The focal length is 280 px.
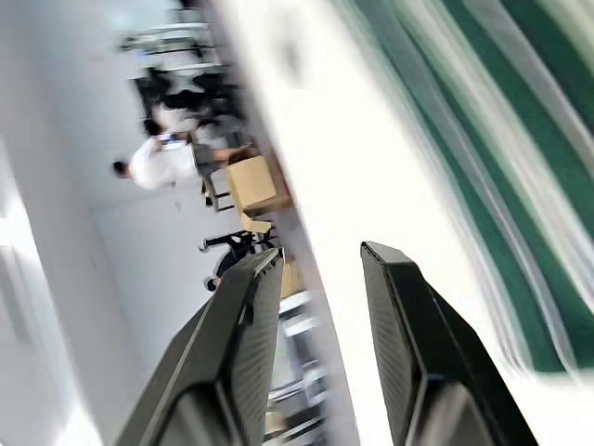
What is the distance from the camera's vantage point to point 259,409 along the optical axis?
6.9cm

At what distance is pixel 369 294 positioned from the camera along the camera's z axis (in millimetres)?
84

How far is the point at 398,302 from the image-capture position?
2.51 inches

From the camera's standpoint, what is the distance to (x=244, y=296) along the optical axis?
0.066 m

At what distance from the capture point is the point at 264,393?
0.074 m

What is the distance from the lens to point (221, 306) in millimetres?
64

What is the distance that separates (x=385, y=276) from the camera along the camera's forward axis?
0.230 feet

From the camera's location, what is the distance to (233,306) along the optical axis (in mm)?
64

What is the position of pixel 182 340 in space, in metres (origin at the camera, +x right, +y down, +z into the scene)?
(-0.026, 0.022, 0.060)

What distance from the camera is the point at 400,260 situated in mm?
75
